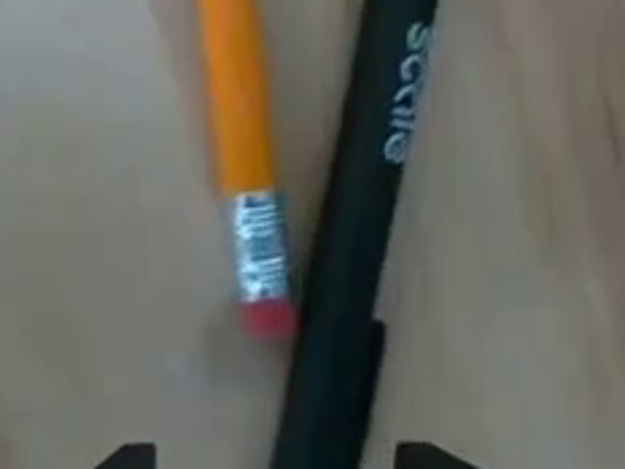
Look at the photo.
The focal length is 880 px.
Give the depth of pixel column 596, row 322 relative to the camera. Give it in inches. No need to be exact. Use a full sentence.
Pixel column 596, row 322 appears at a camera distance of 6 in.
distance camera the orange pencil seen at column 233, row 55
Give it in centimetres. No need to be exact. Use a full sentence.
Measured from the camera, the orange pencil seen at column 233, row 55 is 11 cm away.
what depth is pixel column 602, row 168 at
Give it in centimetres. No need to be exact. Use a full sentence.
Along the camera's viewing axis, pixel column 602, row 168 is 14 cm out.
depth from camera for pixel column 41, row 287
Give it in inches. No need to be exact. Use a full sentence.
The z-distance from the camera to pixel column 41, row 287 is 4 in.
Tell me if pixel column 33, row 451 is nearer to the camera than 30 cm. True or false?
True.
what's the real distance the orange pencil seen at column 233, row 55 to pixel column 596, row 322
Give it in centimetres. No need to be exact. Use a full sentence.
The segment joining the orange pencil seen at column 233, row 55 and pixel column 596, row 322 has a length of 7 cm.
